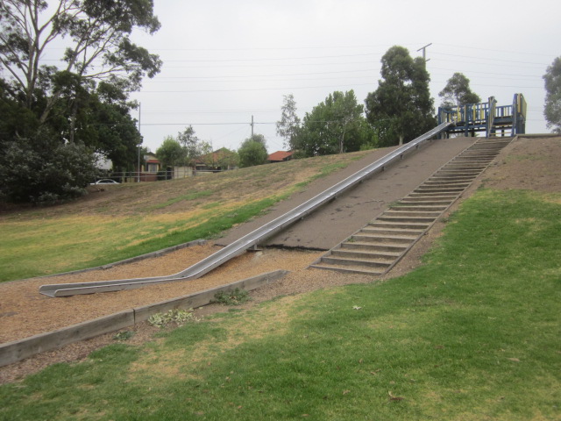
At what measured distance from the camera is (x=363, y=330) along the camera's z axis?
17.5ft

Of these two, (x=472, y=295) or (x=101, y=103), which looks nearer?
(x=472, y=295)

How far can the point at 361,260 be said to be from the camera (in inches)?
349

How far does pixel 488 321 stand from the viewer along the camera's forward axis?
5277mm

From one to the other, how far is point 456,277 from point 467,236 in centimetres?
206

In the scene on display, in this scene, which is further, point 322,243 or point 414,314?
point 322,243

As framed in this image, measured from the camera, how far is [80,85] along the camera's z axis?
26359 millimetres

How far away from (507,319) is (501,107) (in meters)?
19.2

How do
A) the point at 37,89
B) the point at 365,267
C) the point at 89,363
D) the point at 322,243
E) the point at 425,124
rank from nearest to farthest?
the point at 89,363 → the point at 365,267 → the point at 322,243 → the point at 37,89 → the point at 425,124

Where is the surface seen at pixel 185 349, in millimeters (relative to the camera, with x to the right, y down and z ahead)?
(-1184, 1730, 5012)

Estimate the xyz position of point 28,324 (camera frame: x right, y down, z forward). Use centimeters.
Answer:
(-353, 159, 564)

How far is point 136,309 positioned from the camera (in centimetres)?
599

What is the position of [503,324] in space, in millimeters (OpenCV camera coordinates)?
(2865, 1458, 5168)

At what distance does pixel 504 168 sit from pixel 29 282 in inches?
554

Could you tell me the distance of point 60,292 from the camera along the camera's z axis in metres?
7.33

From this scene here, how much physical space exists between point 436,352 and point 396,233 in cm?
573

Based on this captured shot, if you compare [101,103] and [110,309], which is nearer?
[110,309]

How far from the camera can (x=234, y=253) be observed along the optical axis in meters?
10.5

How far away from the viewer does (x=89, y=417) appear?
350cm

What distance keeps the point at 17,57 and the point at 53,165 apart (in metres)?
8.48

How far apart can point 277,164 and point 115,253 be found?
1460cm

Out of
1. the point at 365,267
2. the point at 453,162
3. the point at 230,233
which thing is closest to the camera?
the point at 365,267

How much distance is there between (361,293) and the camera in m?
7.00
